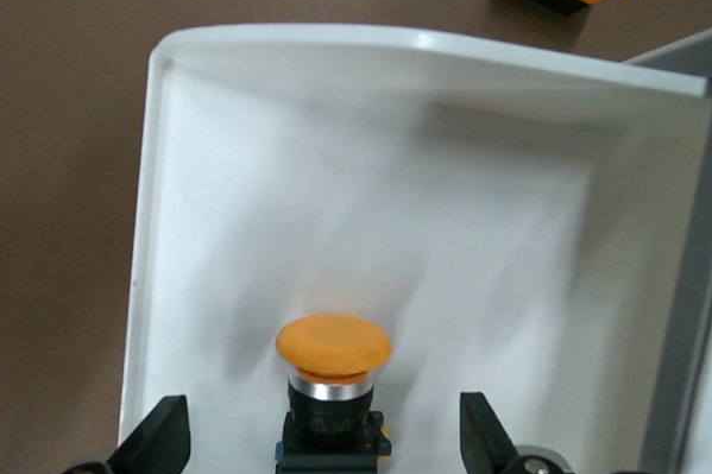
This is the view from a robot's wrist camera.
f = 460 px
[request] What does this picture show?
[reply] A push button with an orange mushroom-shaped cap and a black base sits in a white bin on a brown surface, with two black gripper fingers at the bottom edge.
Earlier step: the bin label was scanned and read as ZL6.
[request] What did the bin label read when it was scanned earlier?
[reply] ZL6
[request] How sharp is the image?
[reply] Slightly soft and grainy
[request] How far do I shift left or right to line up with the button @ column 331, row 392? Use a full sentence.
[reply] Taken left-right from the claw, the button @ column 331, row 392 is located 0.3 centimeters right.
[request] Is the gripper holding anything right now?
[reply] No, the fingers are open and not gripping anything.
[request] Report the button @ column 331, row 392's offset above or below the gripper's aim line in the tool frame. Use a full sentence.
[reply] In the eye-in-hand camera, the up/down gap between the gripper's aim and the button @ column 331, row 392 is 1.2 centimeters up.
